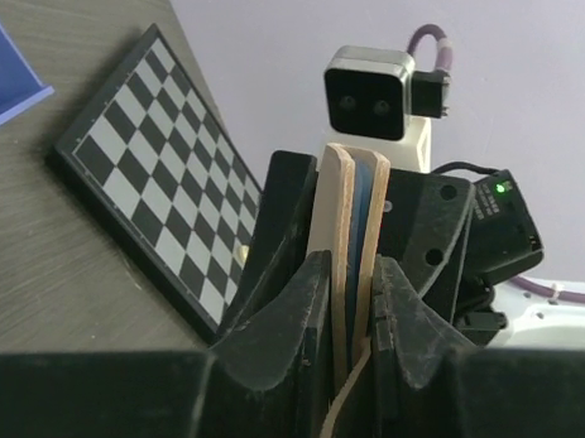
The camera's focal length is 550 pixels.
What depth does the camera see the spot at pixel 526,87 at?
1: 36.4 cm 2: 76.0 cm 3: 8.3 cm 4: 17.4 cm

2: 76.0 cm

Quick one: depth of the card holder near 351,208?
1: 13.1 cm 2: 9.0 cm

1: 13.1 cm

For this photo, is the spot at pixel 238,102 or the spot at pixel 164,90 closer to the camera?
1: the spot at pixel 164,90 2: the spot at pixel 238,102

1: the spot at pixel 164,90

